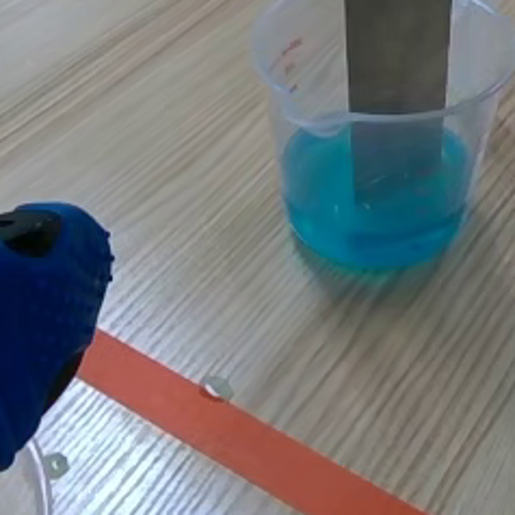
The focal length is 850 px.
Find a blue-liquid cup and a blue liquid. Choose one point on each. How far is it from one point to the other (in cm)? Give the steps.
Blue-liquid cup: at (375, 187), depth ≈ 30.7 cm
Blue liquid: at (407, 219), depth ≈ 32.2 cm
Difference across the image ≈ 1.7 cm
Depth difference = 32.2 - 30.7 = 1.5 cm
Straight-line distance = √(difference across the image² + depth difference²) = √(1.7² + 1.5²) = 2.3 cm
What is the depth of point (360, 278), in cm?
33.8
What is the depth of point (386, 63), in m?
0.287
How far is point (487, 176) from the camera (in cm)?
38.4
